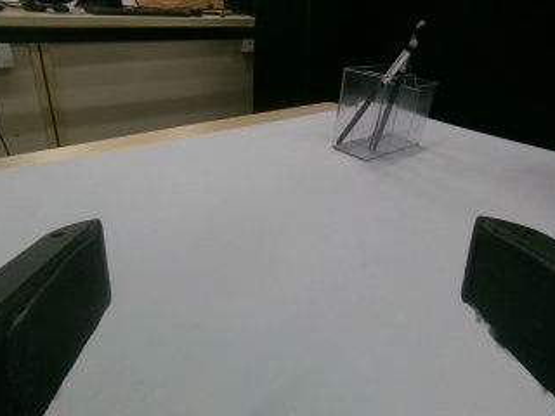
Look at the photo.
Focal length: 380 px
<question>How far is the surface at (137,106) from me, looking through this camera?</question>
<answer>158.4 centimetres</answer>
<question>How far does the surface at (4,274) lie from the point of view of this shot?</question>
<answer>6.2 centimetres</answer>
<question>Distance of the surface at (493,143) from the lens?</question>
<answer>58.4 centimetres</answer>
